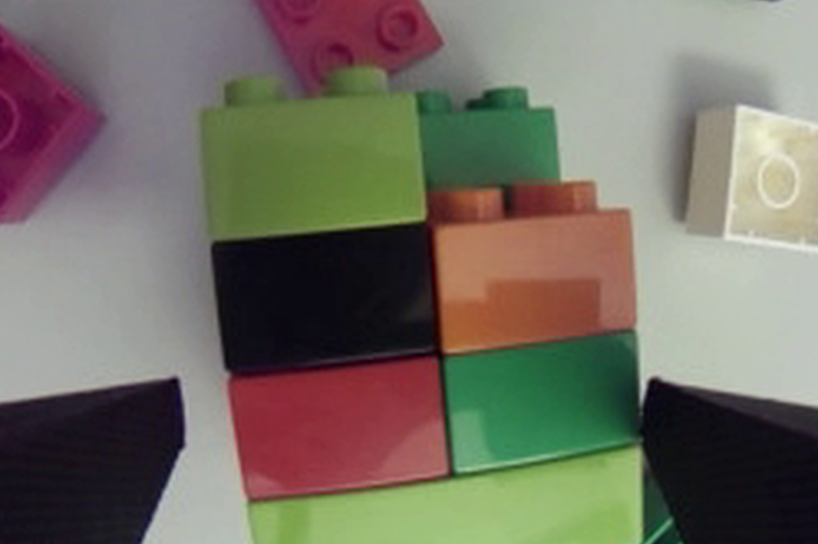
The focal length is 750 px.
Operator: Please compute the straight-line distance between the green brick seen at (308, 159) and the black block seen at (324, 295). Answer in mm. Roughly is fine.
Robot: approx. 19 millimetres
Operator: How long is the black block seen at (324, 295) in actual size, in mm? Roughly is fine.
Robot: approx. 30 millimetres
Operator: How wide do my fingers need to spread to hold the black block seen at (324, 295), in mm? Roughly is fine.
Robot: approx. 18 millimetres
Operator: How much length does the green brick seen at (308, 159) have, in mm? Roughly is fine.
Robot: approx. 31 millimetres
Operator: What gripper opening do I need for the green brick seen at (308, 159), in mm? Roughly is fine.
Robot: approx. 18 millimetres
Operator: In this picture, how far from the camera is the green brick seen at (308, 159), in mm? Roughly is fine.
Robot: approx. 105 millimetres
